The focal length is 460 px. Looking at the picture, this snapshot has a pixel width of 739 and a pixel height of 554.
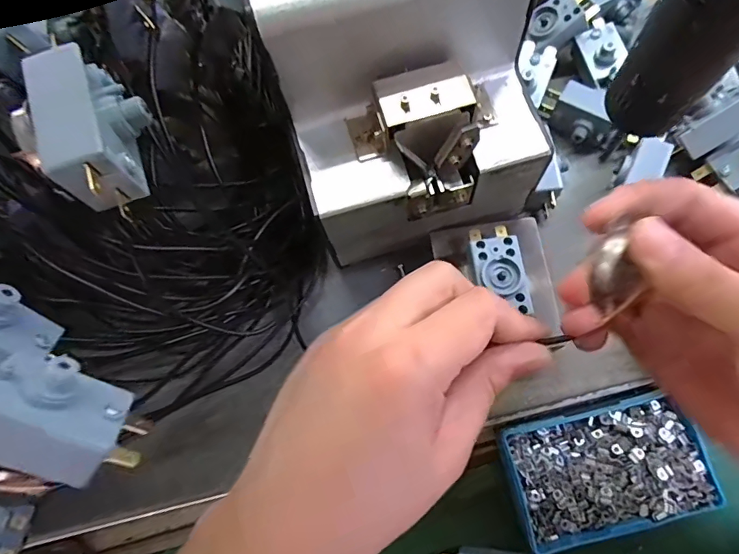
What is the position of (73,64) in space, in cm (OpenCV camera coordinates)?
(-9.6, -7.0, 15.6)

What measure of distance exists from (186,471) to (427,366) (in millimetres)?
195

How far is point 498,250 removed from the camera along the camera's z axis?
0.842 feet

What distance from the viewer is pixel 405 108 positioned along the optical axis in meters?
0.218

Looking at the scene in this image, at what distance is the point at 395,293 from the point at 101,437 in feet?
0.351

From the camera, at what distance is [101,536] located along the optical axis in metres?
0.292

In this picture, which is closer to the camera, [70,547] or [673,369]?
[673,369]

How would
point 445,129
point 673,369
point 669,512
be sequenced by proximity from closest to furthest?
1. point 673,369
2. point 445,129
3. point 669,512

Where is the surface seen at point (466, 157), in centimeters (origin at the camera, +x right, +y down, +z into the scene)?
(4.9, -6.0, 23.1)

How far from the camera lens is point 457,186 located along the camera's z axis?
24.0cm

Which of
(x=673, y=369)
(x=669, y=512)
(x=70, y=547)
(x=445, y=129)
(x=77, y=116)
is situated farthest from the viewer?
(x=70, y=547)

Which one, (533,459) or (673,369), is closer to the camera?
(673,369)

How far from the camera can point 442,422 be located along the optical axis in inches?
6.57

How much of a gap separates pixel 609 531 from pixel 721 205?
201 millimetres

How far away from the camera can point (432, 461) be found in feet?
0.531

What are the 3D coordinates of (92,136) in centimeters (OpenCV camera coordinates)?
(-8.5, -4.4, 14.7)

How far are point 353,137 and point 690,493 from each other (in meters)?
0.277

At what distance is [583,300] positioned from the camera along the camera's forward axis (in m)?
0.166

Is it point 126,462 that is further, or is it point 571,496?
point 571,496

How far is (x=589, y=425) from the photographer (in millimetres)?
281

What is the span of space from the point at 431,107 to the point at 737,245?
0.136 metres

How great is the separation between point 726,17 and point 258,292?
249 mm

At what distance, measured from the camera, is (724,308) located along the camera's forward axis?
0.144 meters
